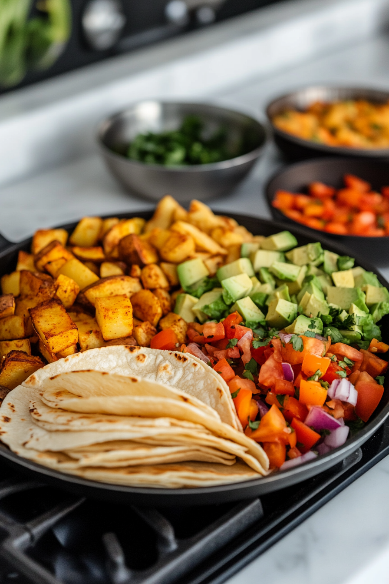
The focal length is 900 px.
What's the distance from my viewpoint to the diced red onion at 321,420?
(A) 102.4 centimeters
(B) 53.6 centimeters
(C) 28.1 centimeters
B
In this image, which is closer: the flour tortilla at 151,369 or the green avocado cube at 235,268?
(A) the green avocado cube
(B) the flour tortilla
B
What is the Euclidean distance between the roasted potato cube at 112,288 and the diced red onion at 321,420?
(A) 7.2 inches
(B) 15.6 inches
A
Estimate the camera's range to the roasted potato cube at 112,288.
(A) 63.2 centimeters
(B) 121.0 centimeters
A
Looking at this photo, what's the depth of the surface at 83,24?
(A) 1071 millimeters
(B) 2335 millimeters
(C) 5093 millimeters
A
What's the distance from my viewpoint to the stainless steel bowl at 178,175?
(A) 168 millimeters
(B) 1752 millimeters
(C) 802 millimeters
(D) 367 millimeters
C
